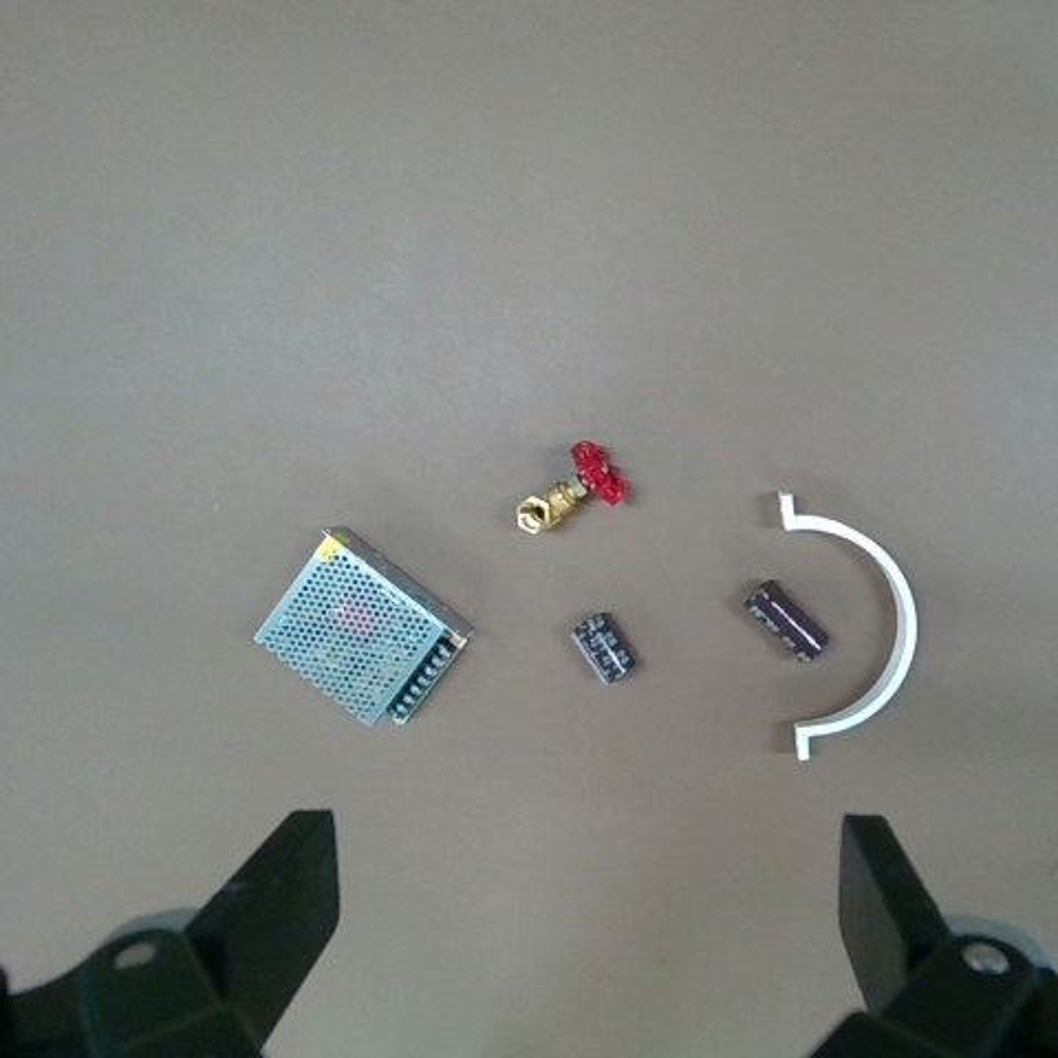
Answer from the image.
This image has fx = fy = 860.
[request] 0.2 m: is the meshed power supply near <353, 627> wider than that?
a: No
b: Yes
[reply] a
